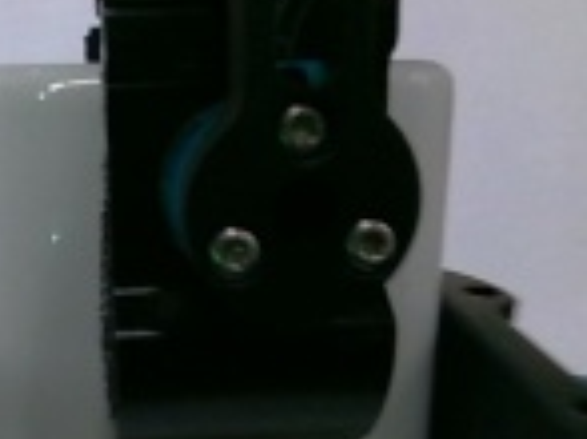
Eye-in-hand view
**please estimate depth for the point at (577,297)
I need it in inches. No need to be exact. Leave out the unit.**
11

**I want to know how far the point at (501,369) is from the camera. I need it in inches. No need to be exact. Leave out the unit.**
4

**Along the viewing direction, how far away is the point at (533,57) in inches? No need to be exact. Leave out the unit.**
13

**What is the depth value of the point at (177,45) in inches? No need to be exact. Leave out the unit.**
3

**What's the camera's distance to the point at (413,361) in inches? No need to be exact. Leave out the unit.**
4

**what is distance of the point at (49,405) to the camera
I need it in inches. No need to be exact. Leave out the unit.**
4

